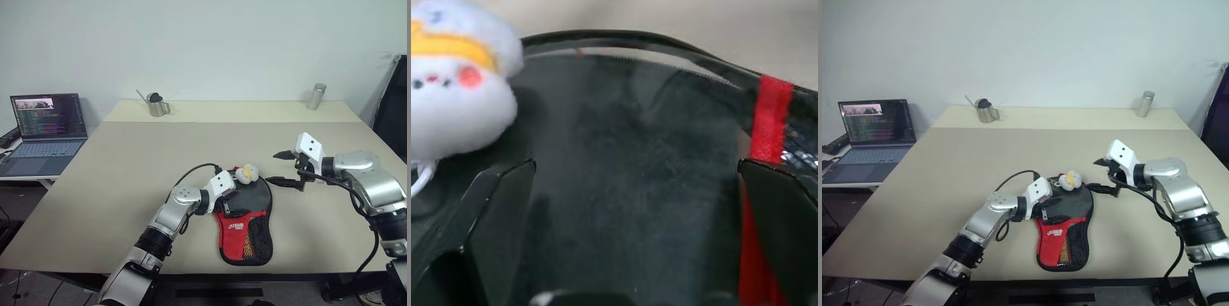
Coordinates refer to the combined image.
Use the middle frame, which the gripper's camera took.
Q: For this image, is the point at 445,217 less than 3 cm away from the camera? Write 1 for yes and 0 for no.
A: 0
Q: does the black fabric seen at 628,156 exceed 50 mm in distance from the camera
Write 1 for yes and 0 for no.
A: 1
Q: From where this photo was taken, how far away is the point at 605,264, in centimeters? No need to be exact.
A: 10 cm
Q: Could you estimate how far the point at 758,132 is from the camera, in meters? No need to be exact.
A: 0.11 m
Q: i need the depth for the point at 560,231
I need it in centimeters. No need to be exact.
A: 10 cm
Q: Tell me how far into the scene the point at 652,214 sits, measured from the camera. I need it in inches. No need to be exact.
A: 4 in
